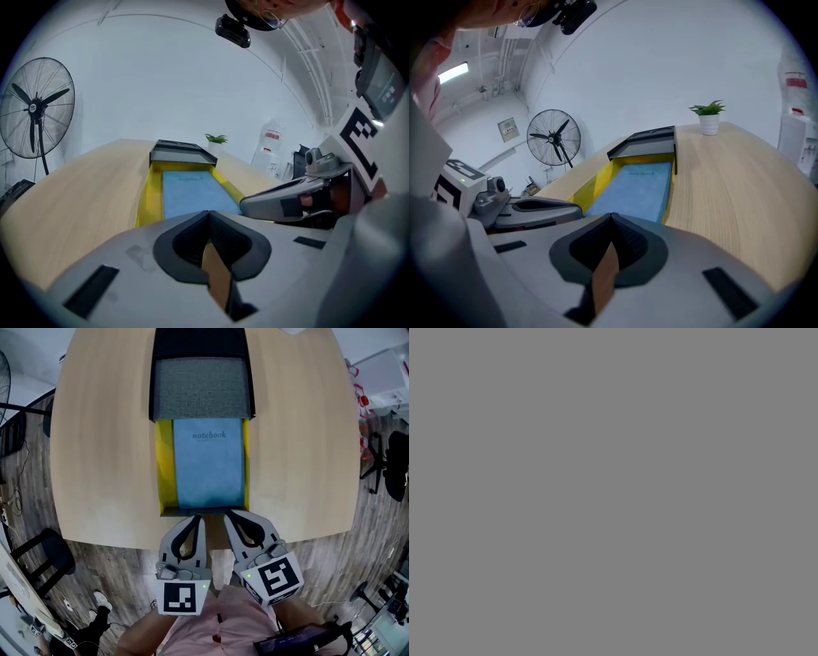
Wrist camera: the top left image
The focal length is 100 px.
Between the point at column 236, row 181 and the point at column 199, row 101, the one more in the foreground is the point at column 236, row 181.
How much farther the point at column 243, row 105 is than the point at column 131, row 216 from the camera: 33.6 inches.
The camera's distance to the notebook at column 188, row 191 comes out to 7.6 inches.
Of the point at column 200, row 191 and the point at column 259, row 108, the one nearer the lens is the point at column 200, row 191.
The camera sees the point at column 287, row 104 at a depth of 49.9 inches.
